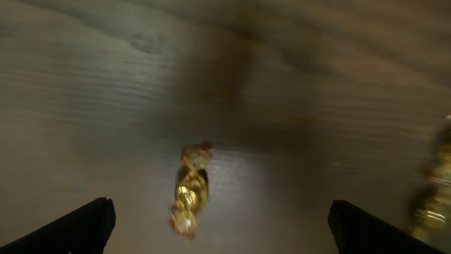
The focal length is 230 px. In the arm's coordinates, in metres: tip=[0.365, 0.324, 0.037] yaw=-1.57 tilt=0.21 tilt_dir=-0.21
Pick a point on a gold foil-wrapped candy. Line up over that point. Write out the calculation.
Gold foil-wrapped candy: pixel (191, 190)
Going straight down, the gripper lands at: (222, 155)
Error right in the image ~ -0.019 m
Error up in the image ~ -0.017 m
Image right, in the arm's axes = (cos(yaw), sin(yaw)) = (cos(-1.57), sin(-1.57)) = (0.001, -1.000)
Image up, in the arm's axes = (-sin(yaw), cos(yaw)) = (1.000, 0.001)
Move = error right * image right + error up * image up = -0.019 * (0.001, -1.000) + (-0.017) * (1.000, 0.001) = (-0.017, 0.019) m
Goal = tip + move = (0.365, 0.324) + (-0.017, 0.019) = (0.348, 0.343) m
Length of the move = sqrt((-0.017)**2 + 0.019**2) = 0.025 m
Lined up to begin with (within 0.02 m)? 0.025 >= 0.02, so no
